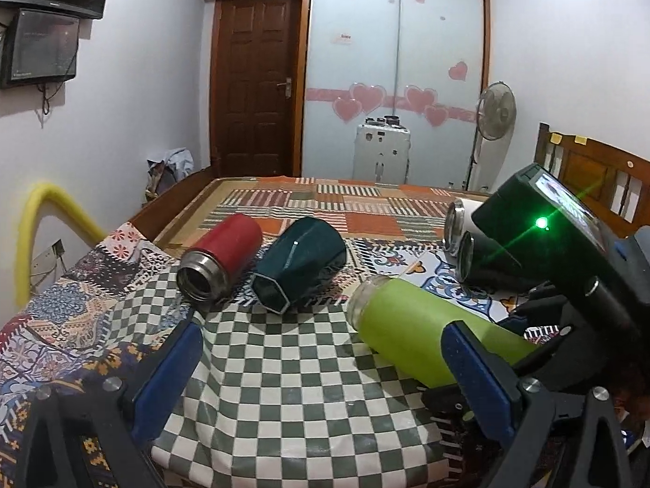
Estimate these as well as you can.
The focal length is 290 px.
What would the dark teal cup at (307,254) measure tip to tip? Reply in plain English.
Probably 0.099m.
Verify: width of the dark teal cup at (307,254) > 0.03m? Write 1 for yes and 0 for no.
1
